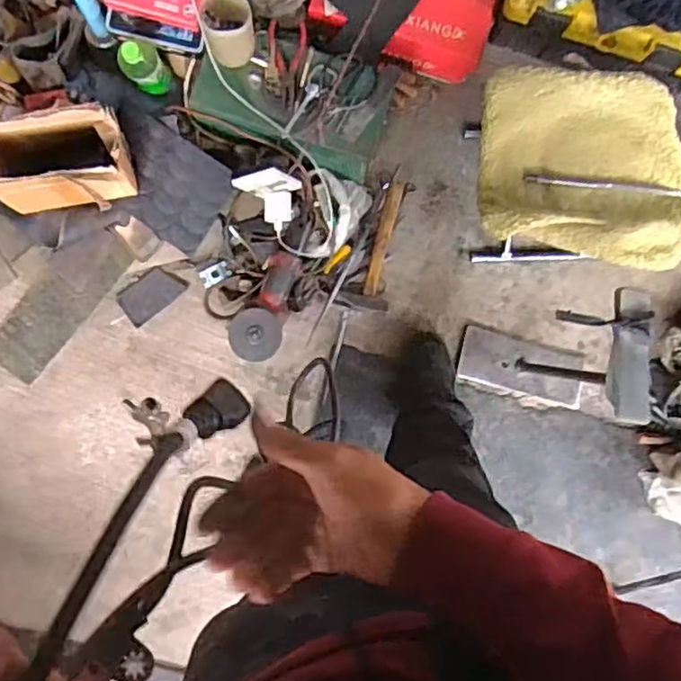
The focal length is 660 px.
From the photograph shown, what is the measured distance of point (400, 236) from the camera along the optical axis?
121.4 cm

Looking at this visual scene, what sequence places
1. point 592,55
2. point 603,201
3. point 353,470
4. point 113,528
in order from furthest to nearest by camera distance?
point 592,55 > point 603,201 > point 353,470 > point 113,528

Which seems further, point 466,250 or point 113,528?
point 466,250

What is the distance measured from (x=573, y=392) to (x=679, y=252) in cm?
33.1

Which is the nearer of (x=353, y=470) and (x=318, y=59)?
(x=353, y=470)

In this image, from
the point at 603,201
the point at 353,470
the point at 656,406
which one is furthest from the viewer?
the point at 656,406

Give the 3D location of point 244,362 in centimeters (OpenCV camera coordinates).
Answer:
(-17.1, 3.5, 117.4)

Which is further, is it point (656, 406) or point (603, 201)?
point (656, 406)

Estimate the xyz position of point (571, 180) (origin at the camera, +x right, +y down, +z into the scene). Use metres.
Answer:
(0.354, -0.247, 0.999)

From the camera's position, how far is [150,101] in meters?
1.109

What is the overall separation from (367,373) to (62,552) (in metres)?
0.602

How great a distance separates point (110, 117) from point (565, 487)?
1011 millimetres

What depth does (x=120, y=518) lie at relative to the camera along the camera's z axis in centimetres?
25.4

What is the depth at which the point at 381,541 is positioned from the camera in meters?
0.379

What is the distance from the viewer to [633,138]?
3.354 feet

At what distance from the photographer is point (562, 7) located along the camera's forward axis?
1.038 meters

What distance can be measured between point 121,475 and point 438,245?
0.700m

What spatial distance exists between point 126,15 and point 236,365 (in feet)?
1.933

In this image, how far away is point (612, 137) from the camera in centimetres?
102.0

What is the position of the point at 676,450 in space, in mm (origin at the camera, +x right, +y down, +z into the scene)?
(605, 194, 1211)

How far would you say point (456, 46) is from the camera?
1.126 metres

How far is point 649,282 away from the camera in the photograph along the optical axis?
1.207 m

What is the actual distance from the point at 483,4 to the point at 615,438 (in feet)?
2.667
